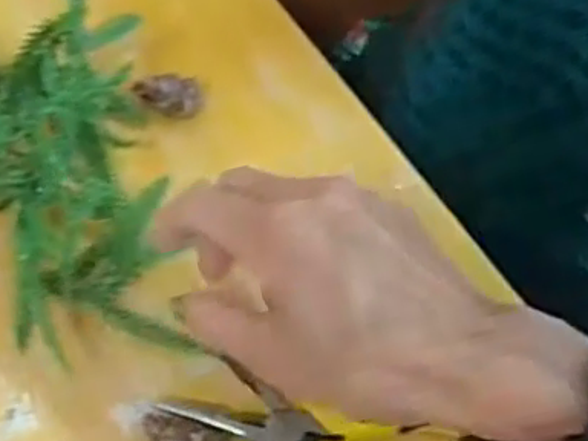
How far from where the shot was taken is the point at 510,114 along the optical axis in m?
0.627

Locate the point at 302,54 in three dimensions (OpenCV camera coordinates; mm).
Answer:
(2, -91, 488)

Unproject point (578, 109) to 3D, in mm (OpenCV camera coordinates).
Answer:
(173, -69, 589)

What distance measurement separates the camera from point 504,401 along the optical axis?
280mm

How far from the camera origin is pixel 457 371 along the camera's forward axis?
283 millimetres

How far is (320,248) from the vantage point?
0.295 meters

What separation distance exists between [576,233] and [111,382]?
378mm

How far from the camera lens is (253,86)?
47.5 cm

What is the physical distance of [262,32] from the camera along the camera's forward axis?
49.4cm

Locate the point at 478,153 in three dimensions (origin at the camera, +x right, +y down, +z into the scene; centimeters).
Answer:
(12.7, -4.7, 66.0)

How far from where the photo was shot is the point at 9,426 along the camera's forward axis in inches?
14.22

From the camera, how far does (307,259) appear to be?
0.960 feet

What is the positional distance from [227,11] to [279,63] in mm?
49

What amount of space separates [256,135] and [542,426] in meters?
0.231

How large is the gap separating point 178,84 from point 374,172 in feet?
0.358

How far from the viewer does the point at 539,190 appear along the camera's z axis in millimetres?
638
